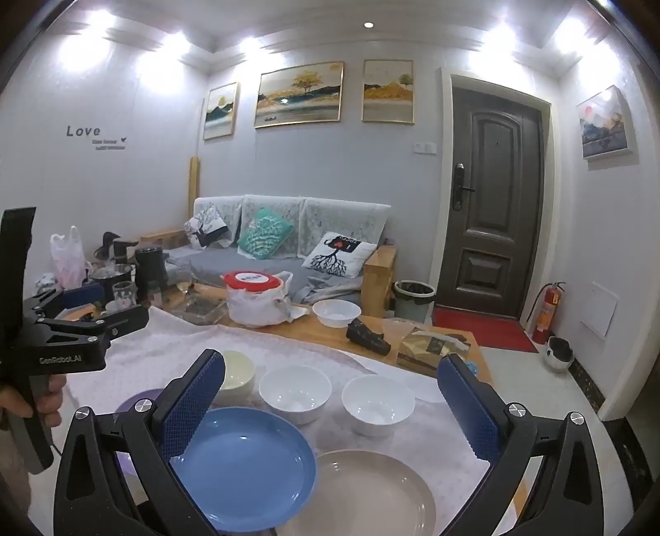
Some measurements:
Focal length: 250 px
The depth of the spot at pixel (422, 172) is 65.2 inches.
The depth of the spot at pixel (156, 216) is 74.8 inches.
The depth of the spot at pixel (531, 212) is 63.0 inches.
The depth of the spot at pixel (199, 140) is 83.8 inches.
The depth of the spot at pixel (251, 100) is 73.2 inches.
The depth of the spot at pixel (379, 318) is 30.8 inches.
